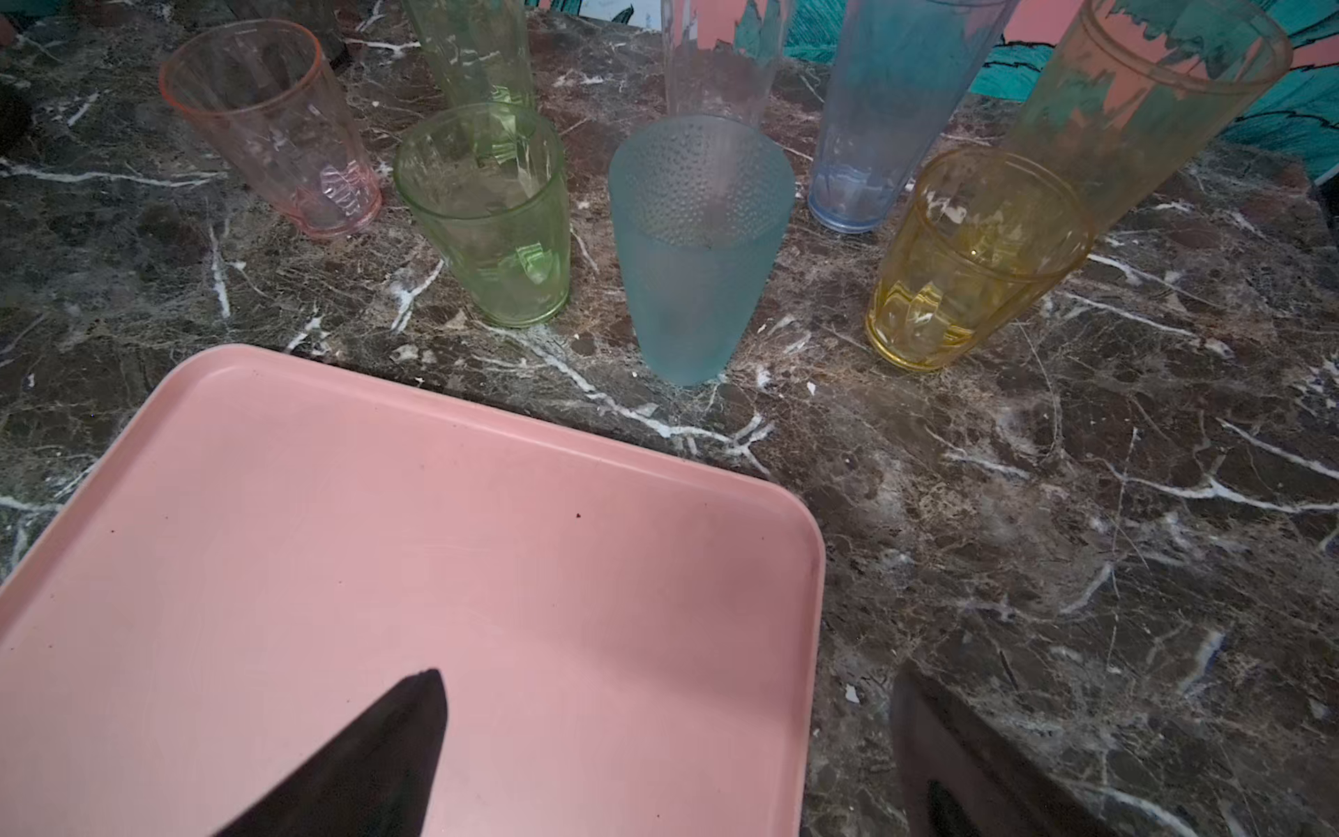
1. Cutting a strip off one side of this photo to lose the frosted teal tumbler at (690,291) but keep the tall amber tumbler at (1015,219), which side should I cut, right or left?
Left.
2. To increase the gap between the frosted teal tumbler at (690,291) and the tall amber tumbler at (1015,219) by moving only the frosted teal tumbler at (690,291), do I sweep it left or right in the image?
Left.
